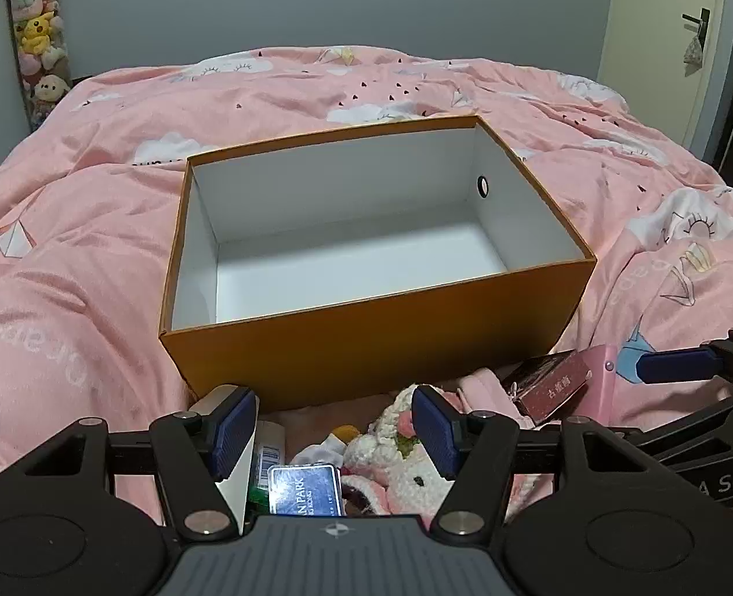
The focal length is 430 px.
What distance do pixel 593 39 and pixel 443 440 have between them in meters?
2.939

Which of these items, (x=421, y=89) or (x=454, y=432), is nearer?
(x=454, y=432)

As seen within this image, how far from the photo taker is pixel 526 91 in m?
1.034

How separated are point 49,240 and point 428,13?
217.6 centimetres

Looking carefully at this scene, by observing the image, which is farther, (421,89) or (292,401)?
(421,89)

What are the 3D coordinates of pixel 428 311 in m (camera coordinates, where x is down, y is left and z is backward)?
(0.009, -0.040, -0.273)

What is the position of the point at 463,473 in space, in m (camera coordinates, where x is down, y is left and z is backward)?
(0.034, -0.019, -0.079)

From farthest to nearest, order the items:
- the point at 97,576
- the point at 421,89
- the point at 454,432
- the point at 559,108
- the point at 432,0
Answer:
the point at 432,0, the point at 559,108, the point at 421,89, the point at 454,432, the point at 97,576

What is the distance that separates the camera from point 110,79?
94.8 centimetres

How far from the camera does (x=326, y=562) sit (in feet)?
0.178

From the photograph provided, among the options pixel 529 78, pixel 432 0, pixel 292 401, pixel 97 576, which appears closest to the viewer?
pixel 97 576

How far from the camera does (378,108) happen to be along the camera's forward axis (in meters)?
0.751

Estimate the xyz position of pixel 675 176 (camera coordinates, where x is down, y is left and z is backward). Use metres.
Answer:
(-0.235, -0.617, -0.670)

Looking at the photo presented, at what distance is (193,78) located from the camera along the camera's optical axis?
3.055 ft

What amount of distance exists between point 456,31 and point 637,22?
44.76 inches

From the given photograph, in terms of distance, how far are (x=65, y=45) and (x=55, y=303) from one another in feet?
7.105

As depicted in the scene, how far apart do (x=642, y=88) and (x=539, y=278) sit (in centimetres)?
251.4

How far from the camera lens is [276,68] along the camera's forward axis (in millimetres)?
1040

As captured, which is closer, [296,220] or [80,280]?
[80,280]

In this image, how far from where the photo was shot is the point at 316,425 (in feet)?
1.066

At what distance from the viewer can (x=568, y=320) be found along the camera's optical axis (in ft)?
1.048

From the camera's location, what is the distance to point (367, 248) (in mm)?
451

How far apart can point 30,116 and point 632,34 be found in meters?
3.363
